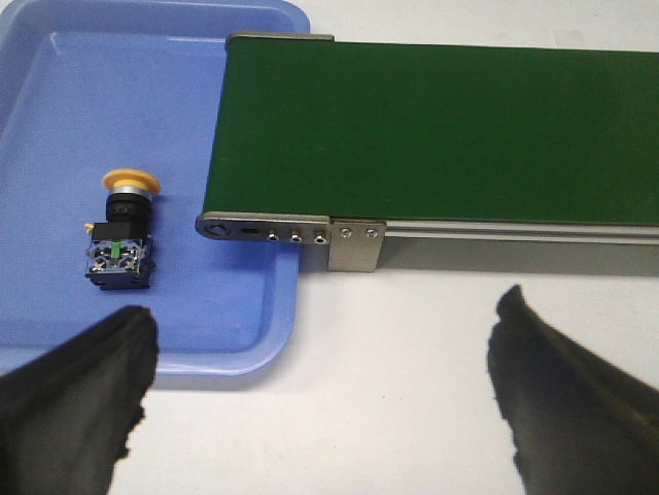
Input: What is the direct line distance between the surface at <107, 438> and the surface at <227, 67>? Tell me briefly.
Output: roughly 0.309 m
Input: Which is the more distant of the surface at <29, 51> and the surface at <227, 67>? Tell me briefly.
Output: The surface at <29, 51>.
Input: Not the pixel distance, the real one: how far is the surface at <274, 456> from the surface at <358, 176>? Tell me briefly.
Output: About 0.175 m.
Input: In the actual world, the surface at <237, 126> is how far from the surface at <265, 297>? Answer in a sentence.
Output: The distance is about 0.115 m.
Input: Could you estimate how far the surface at <107, 438> is from the camera? Tell me briefly.
Output: Around 0.090 m.
Input: What's the z-distance of the surface at <237, 126> from the camera? Tell me briefly.
Output: Around 0.331 m.
Input: Depth reading at the surface at <274, 456>? Tell me briefly.
Output: About 0.302 m.
Input: Please tell me the depth of the surface at <265, 297> as seen from the camera. Tell me briefly.
Output: About 0.339 m from the camera.
